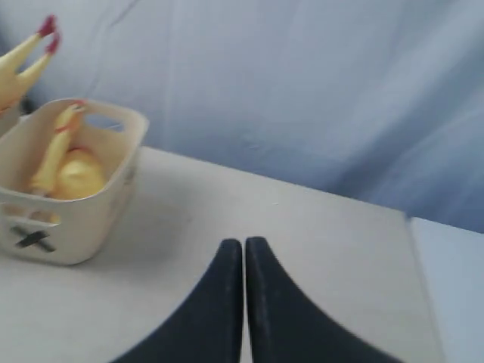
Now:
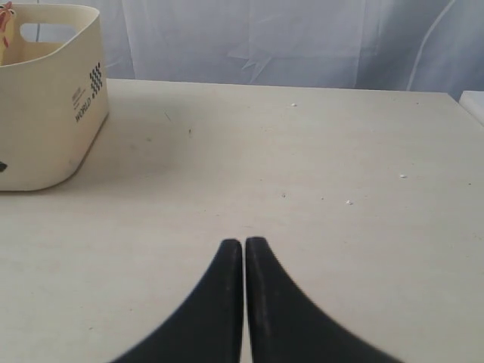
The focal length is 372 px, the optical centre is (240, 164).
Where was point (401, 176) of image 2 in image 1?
[336, 296]
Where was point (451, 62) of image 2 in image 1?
[418, 184]
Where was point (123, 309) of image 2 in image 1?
out of view
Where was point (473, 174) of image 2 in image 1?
[389, 304]
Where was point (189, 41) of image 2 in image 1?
[209, 120]
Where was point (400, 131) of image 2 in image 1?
[350, 250]
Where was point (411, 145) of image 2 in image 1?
[354, 266]
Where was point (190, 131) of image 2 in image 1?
[191, 217]
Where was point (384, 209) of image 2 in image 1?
hidden
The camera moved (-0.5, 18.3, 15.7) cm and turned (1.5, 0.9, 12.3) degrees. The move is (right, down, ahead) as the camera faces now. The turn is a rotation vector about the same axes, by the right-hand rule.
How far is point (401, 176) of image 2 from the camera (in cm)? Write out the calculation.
In image 1: (336, 296)
Lens distortion: small
With the camera's turn undone = (336, 296) rotated by (-1.5, -0.9, -12.3) degrees = (358, 283)
Disparity in y = 283 - 176 = 107 px
Pixels from centre = 283 - 164 = 119 px
Depth = (focal length · move down - pixels from centre · move ahead) / disparity = (372 · 18.3 - 119 · 15.7) / 107 = (6807.6 - 1868.3) / 107 = 4939.3 / 107 = 46.2 cm
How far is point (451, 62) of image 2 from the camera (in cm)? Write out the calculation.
In image 1: (418, 184)
Lens distortion: small
With the camera's turn undone = (418, 184) rotated by (-1.5, -0.9, -12.3) degrees = (412, 156)
Disparity in y = 156 - 62 = 94 px
Pixels from centre = 156 - 164 = -8 px
Depth = (focal length · move down - pixels from centre · move ahead) / disparity = (372 · 18.3 - (-8) · 15.7) / 94 = (6807.6 - (-125.6)) / 94 = 6933.2 / 94 = 73.8 cm
